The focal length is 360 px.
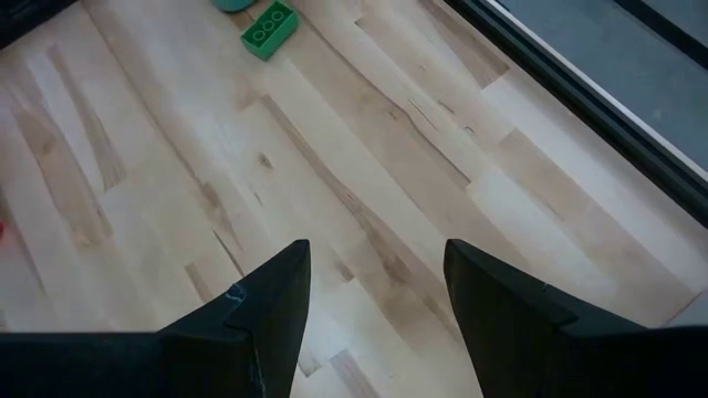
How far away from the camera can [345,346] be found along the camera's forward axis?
1.049 feet

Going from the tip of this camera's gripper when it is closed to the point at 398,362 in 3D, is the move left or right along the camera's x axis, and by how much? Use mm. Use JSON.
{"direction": "right", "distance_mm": 30}

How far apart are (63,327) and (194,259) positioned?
145mm

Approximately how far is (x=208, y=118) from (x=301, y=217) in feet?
0.532

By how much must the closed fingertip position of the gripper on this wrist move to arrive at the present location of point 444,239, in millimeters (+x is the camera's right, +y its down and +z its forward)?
(76, 22, 229)

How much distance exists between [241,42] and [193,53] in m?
0.062

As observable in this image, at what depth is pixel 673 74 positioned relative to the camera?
48.80 inches

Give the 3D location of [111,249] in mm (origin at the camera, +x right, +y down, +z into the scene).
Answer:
(-252, 55, 372)

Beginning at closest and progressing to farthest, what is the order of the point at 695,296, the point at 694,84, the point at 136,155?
the point at 695,296, the point at 136,155, the point at 694,84

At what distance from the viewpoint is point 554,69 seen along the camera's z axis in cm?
36.4

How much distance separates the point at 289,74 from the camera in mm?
411

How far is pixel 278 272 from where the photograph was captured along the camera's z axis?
0.264 ft

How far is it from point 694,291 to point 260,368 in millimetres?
392

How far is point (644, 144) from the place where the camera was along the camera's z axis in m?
0.331

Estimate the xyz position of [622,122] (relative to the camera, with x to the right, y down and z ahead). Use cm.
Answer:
(25.8, -7.1, 33.9)

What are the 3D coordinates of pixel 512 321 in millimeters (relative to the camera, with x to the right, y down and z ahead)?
(32, 25, 72)

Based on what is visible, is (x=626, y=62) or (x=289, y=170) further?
(x=626, y=62)

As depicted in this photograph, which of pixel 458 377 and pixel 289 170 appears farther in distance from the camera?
pixel 289 170

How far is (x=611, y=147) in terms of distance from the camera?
345 millimetres

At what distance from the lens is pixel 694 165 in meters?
0.320

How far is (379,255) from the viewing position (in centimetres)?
34.0

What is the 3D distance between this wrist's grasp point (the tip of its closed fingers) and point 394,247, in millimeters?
236

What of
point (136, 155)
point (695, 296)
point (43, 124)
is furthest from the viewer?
point (43, 124)

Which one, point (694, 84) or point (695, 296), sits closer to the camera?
point (695, 296)

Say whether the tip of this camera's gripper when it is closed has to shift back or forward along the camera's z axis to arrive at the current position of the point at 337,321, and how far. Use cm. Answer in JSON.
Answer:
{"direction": "forward", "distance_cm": 21.8}

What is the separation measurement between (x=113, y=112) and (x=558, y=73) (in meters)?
0.497

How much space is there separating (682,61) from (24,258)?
1823mm
